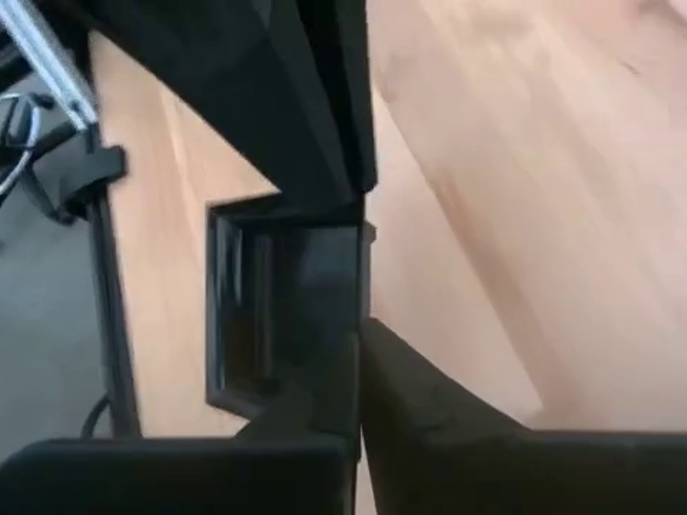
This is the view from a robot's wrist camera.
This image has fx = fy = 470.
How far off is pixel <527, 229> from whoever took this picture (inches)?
about 8.6 inches

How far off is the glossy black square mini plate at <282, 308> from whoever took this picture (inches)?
about 5.5 inches

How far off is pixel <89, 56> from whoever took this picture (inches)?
about 15.2 inches

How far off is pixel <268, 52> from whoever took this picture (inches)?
about 3.2 inches

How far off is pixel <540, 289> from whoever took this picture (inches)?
about 8.2 inches

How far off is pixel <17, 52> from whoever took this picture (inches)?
about 15.4 inches

